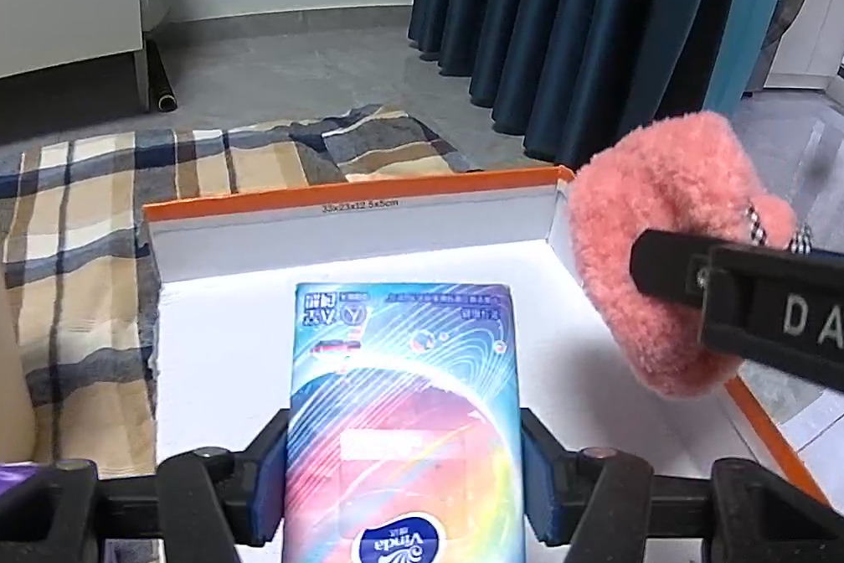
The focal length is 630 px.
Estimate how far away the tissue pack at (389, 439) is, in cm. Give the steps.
Actual size ≈ 4.6 cm
Opposite edges: (286, 437), (521, 442)
Size in pixels = √((521 - 286)² + (442 - 437)²) = 235 px
Distance from the camera = focal length · actual size / size in pixels = 630 · 4.6 / 235 = 12.3 cm
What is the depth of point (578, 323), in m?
0.31
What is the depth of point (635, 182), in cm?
16.9
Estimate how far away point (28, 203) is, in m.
0.35
